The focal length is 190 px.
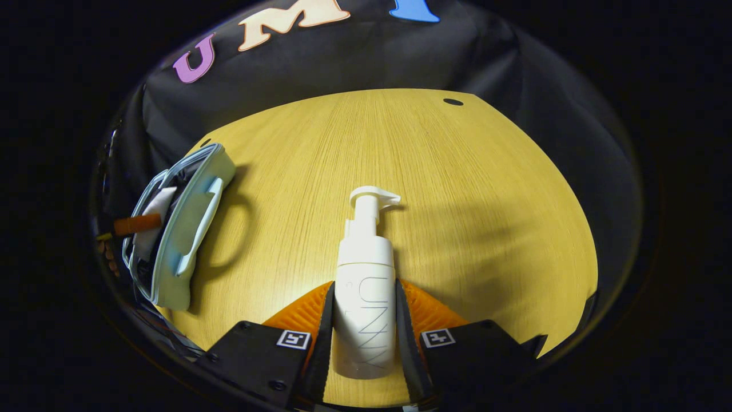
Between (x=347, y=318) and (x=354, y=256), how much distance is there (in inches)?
1.97

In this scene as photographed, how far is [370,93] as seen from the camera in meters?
0.437

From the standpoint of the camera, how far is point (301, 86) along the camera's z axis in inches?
17.50

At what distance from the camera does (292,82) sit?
0.422 metres

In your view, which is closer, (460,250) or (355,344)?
(355,344)

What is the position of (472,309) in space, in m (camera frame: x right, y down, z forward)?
(0.095, 0.099, 0.119)

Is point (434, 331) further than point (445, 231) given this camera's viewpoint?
No

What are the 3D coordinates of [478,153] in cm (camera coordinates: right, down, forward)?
(17.7, -10.2, 23.2)

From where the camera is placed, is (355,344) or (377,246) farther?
(377,246)

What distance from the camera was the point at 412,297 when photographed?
0.360ft

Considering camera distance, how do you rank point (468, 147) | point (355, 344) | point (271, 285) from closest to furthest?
point (355, 344) → point (271, 285) → point (468, 147)

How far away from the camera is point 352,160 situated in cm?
24.7

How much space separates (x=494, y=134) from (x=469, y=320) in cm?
35.6

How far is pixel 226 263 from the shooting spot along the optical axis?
169mm

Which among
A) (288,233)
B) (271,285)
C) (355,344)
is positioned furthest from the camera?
(288,233)

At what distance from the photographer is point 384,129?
29.2 cm

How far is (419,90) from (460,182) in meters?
0.451

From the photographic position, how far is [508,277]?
128 mm

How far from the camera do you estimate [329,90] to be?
47.4cm

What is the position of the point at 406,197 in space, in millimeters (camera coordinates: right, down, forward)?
(46, -18, 199)

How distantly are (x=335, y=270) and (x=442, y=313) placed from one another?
0.104m

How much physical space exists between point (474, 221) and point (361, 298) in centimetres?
14.4

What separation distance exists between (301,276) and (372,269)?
81mm
